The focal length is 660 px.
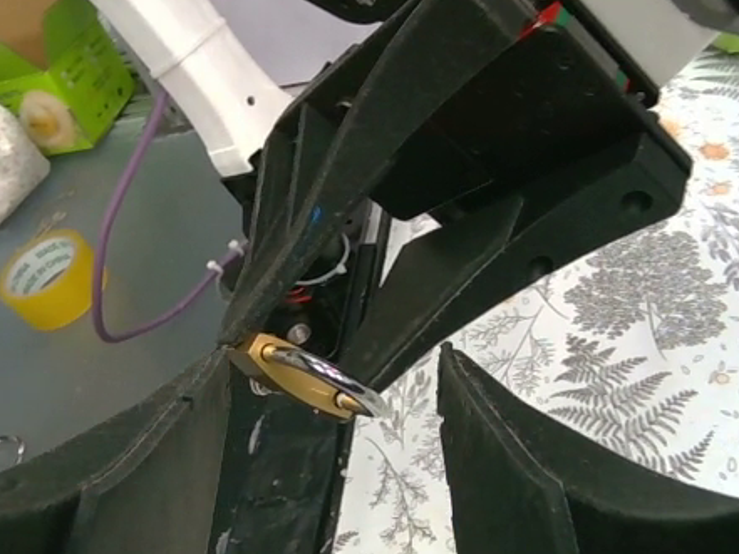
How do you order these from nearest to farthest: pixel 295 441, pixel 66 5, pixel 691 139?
pixel 295 441, pixel 691 139, pixel 66 5

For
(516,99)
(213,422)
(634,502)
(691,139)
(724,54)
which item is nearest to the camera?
(634,502)

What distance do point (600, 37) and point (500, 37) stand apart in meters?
0.032

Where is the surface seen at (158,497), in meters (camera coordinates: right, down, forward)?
(-0.029, 0.030, 0.088)

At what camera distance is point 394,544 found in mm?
413

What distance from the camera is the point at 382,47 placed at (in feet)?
0.583

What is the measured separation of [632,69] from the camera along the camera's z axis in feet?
0.566

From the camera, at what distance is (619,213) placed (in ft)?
0.591

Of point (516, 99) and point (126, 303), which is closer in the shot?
point (516, 99)

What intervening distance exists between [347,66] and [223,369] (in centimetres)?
10.0

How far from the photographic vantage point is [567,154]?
189 millimetres

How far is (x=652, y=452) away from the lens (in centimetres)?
41.0

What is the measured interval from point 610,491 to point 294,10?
0.750 meters

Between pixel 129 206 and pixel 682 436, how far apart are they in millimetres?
598

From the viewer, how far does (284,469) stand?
46.8 cm

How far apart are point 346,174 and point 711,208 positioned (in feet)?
1.434

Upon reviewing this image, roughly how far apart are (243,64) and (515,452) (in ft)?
1.353

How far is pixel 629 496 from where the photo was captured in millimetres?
69

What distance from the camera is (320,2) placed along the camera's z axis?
0.279m

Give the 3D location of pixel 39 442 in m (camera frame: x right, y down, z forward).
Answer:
(-0.282, 0.142, 0.546)

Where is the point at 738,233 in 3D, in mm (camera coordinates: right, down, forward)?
(273, -32, 497)

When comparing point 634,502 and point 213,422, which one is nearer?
point 634,502

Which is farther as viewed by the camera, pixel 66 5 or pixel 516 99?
pixel 66 5
